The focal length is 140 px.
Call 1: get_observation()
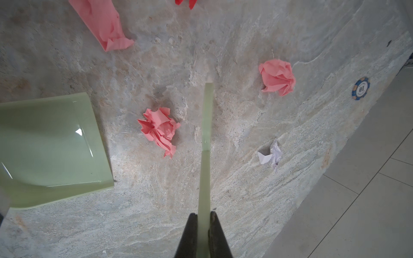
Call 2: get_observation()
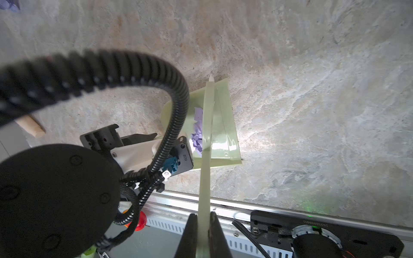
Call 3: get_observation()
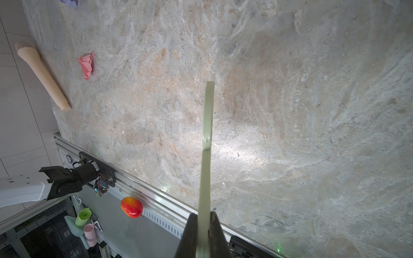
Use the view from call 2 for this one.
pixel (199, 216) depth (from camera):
3.3 in
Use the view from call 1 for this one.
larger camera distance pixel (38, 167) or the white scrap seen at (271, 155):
The white scrap seen at (271, 155)
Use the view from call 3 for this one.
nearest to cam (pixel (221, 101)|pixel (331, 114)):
Pixel (331, 114)
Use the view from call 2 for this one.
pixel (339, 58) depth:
6.4 in
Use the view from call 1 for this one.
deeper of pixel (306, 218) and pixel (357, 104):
Pixel (306, 218)
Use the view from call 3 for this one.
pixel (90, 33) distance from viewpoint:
13.9 in
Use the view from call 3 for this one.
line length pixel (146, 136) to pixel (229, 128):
8.6 in
